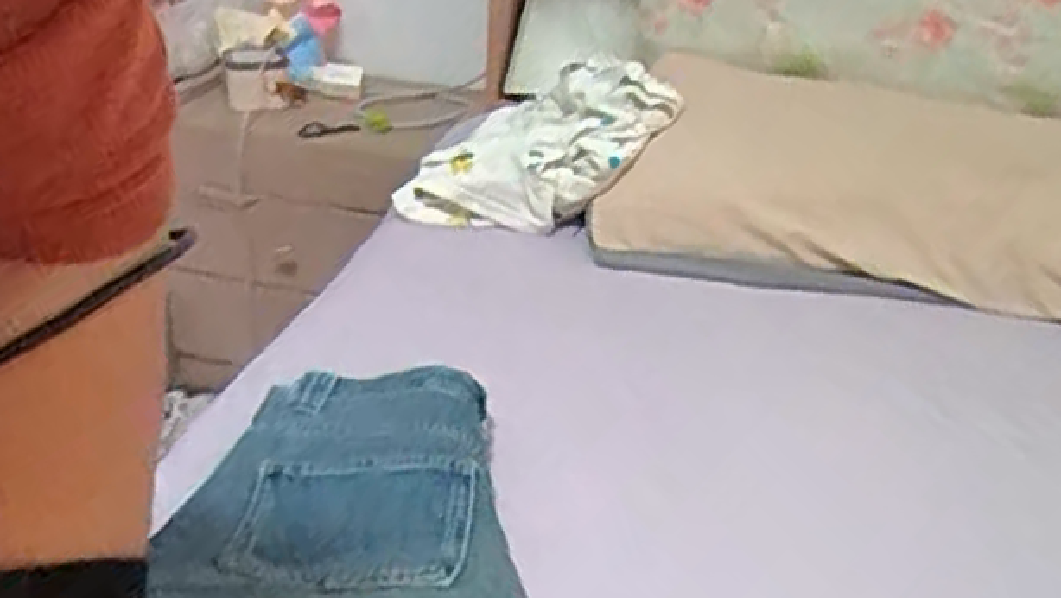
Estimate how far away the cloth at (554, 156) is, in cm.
114.3
